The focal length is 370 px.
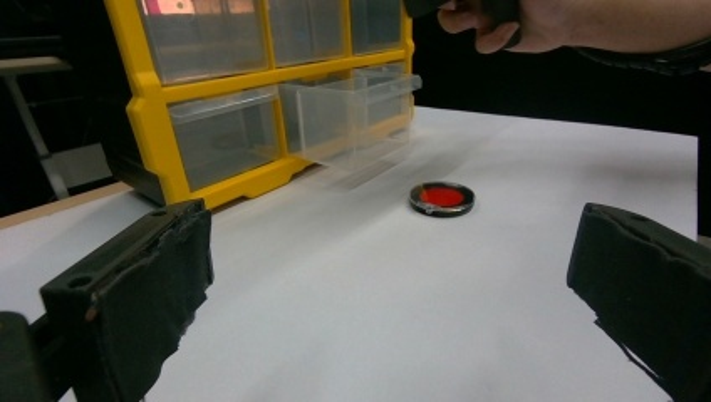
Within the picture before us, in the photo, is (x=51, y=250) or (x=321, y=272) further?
(x=51, y=250)

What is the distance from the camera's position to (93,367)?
58 millimetres

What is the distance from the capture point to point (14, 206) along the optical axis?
1.262 metres

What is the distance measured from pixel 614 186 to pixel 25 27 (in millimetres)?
1438

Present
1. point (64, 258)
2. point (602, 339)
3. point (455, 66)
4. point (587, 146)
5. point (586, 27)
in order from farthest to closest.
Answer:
point (455, 66), point (587, 146), point (586, 27), point (64, 258), point (602, 339)

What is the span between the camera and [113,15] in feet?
0.842

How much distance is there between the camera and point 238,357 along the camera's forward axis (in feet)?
0.642

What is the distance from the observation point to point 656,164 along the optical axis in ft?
1.330

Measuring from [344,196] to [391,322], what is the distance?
17.9 centimetres

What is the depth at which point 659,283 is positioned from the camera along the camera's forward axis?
69 mm

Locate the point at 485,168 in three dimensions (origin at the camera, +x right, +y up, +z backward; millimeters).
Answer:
(150, 38, -421)

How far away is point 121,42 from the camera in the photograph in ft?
0.870

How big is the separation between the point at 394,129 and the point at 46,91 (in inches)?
61.28

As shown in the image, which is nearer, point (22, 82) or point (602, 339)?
point (602, 339)

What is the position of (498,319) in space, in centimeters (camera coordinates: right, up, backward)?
(8.4, -6.9, -21.2)

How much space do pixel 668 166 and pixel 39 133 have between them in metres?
1.757

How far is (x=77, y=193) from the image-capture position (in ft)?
4.671
